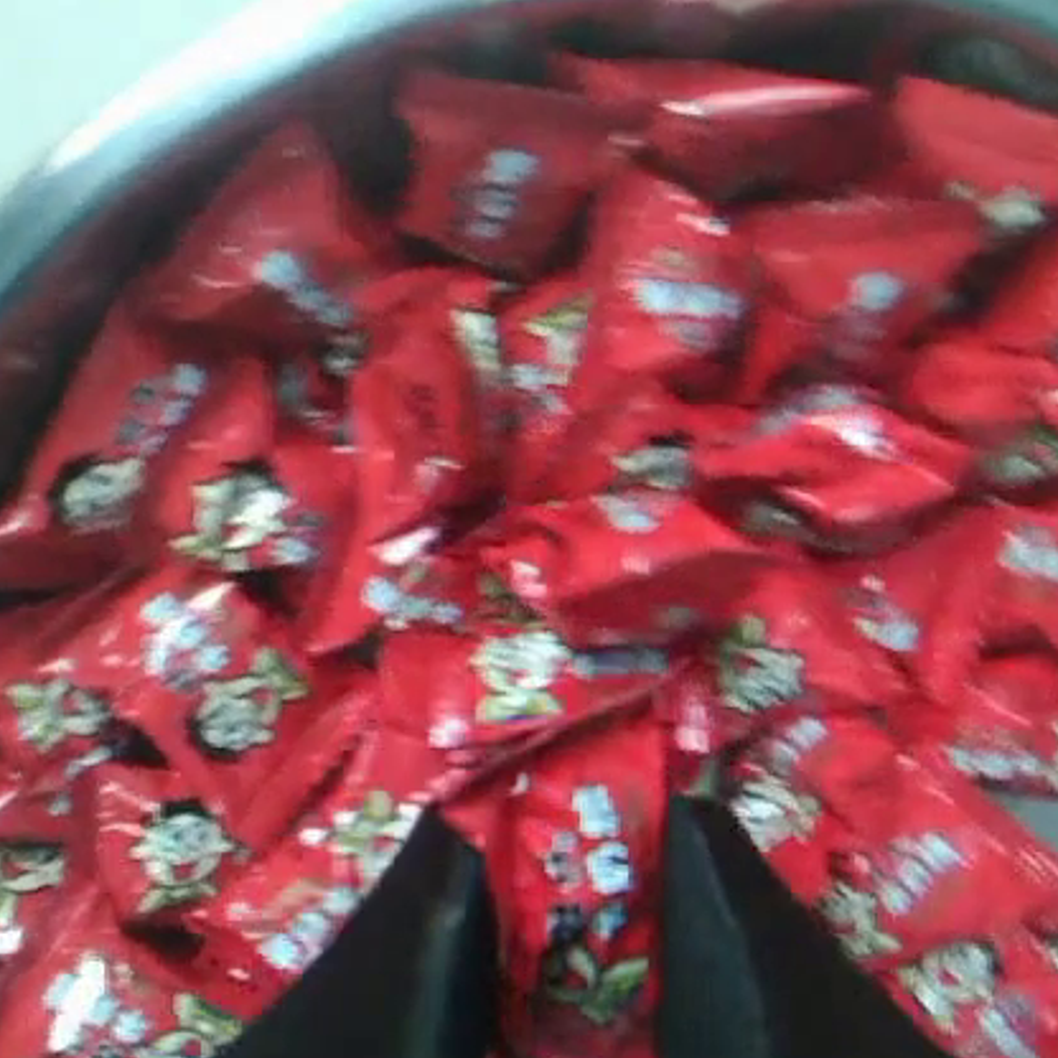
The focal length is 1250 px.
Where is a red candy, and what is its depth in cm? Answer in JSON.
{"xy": [512, 156], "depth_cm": 15.1}
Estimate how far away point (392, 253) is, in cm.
16.4
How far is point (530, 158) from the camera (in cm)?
15.2
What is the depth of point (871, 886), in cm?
18.6
